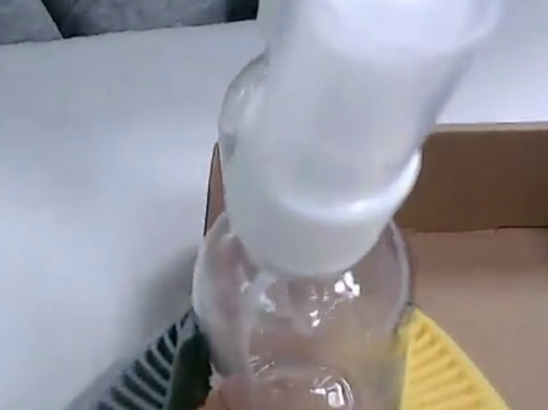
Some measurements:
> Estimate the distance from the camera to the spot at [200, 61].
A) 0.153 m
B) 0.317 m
B
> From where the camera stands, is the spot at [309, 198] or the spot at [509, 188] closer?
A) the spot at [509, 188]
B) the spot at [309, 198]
B
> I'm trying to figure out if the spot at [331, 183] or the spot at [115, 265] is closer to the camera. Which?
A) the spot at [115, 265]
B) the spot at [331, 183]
B
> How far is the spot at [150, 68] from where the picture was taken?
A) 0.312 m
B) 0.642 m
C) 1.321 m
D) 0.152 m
A
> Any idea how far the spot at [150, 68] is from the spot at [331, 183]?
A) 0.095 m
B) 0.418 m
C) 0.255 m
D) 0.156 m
C
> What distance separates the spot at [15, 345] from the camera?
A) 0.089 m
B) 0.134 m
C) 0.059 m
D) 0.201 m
D
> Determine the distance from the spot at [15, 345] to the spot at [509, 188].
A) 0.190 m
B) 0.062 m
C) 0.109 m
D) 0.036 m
A
